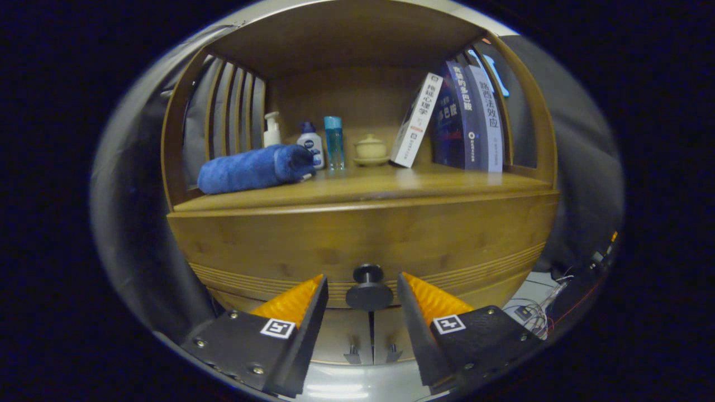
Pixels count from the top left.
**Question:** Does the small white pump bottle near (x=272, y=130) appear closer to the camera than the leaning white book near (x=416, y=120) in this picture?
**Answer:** no

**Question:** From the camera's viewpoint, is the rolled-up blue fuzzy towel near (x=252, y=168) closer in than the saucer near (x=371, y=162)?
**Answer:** yes

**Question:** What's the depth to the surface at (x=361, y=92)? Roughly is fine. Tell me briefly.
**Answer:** The depth of the surface at (x=361, y=92) is 42 cm.

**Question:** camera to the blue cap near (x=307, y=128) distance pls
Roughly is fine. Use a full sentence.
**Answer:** The distance from the camera to the blue cap near (x=307, y=128) is 39 cm.

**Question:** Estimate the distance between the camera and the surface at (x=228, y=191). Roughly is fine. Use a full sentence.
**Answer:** The estimated depth of the surface at (x=228, y=191) from the camera is 21 cm.

